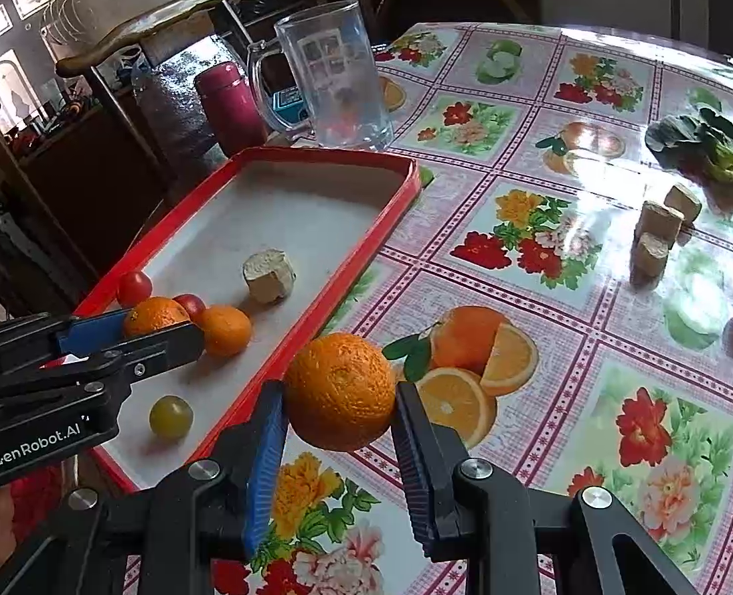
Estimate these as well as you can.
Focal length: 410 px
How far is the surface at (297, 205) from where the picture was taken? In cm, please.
approx. 35.5 centimeters
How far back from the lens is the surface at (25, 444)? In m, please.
approx. 0.084 meters
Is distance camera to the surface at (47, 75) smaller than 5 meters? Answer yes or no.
yes
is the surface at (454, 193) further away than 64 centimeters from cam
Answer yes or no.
no
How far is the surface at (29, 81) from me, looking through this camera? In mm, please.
approx. 2766 millimeters
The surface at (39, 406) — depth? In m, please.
approx. 0.096 meters
